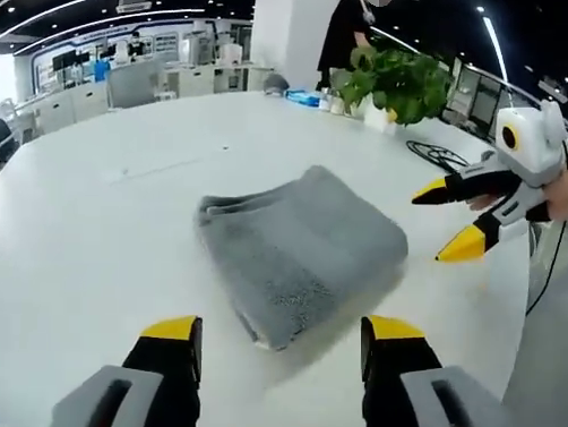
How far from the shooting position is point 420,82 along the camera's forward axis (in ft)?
1.719

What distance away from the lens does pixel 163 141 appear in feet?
1.541

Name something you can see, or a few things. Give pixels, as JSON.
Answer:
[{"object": "white round table", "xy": [84, 229]}]

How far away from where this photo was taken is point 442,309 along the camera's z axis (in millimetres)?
207

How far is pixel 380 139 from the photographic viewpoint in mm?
635

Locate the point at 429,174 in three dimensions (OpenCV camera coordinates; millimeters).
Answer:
(347, -91, 492)

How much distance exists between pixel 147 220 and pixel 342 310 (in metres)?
0.251

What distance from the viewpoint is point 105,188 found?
1.028ft

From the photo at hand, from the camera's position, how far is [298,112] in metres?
0.741

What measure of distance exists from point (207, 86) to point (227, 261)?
2653 mm

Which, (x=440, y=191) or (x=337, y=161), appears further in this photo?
(x=337, y=161)

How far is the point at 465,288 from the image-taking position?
23.1 centimetres

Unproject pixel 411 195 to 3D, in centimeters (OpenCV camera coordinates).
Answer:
(23.3, -3.3, 39.6)

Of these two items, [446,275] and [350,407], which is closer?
[350,407]

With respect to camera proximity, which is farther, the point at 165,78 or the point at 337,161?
the point at 165,78

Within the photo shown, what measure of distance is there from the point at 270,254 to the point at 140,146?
43.0 cm

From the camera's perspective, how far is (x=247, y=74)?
3.422 m
